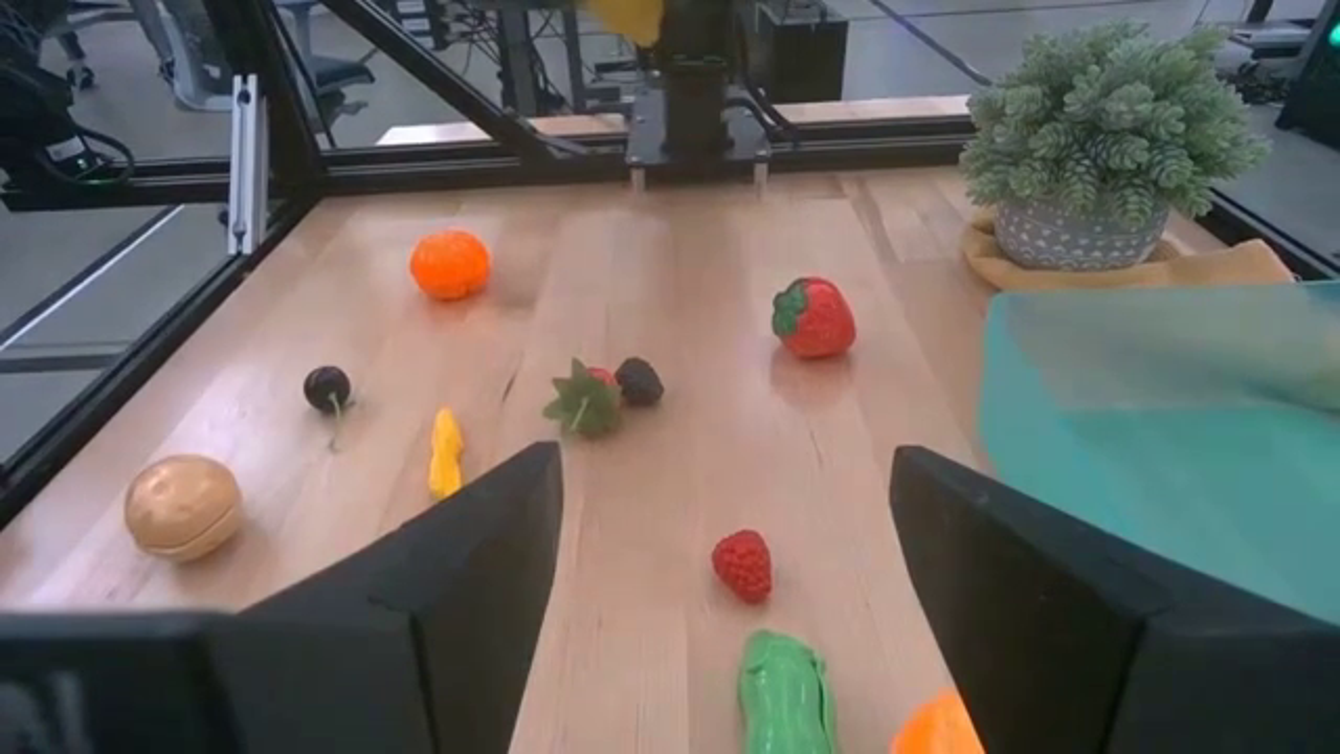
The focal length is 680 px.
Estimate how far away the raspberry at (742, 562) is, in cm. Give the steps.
True size ≈ 2.8 cm
Edges: (731, 535), (759, 603)
Size in pixels = √((759 - 731)² + (603 - 535)²) = 74 px
Distance = focal length × true size / size in pixels = 680 × 2.8 / 74 = 25.7 cm
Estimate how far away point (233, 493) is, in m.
0.300
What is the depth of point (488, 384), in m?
0.391
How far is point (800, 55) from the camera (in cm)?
240.2
